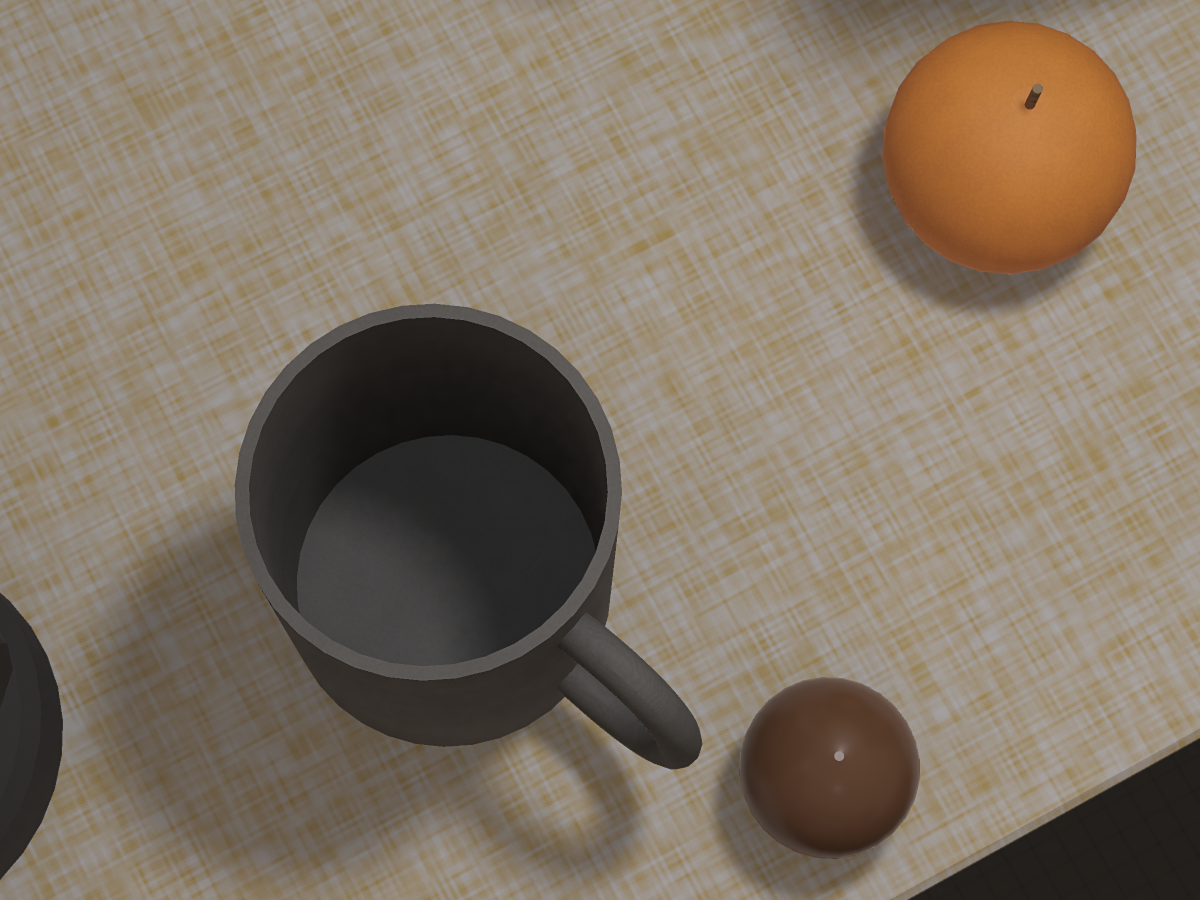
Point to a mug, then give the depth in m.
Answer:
(448,533), 0.628 m

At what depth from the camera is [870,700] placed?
0.59 m

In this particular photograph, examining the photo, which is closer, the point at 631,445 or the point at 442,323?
the point at 442,323

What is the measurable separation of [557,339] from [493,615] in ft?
0.24

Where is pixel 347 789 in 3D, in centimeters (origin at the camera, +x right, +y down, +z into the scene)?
(-6.2, 8.3, 61.6)

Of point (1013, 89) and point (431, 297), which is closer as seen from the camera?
point (1013, 89)

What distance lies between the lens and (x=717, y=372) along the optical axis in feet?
2.11

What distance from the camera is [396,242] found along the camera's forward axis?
2.134 feet

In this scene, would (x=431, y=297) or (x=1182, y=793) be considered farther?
(x=1182, y=793)

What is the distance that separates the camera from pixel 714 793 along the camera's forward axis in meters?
0.62

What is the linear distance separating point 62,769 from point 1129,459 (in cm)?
27.8

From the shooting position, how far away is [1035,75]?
23.76 inches

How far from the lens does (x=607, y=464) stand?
52.9 centimetres

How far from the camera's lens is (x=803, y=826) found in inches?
22.89

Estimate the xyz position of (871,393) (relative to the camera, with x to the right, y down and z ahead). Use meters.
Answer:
(0.069, -0.014, 0.643)

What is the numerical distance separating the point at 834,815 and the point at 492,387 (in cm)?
12.6

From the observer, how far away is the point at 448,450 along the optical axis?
0.63 m

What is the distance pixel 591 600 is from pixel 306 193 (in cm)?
17.2
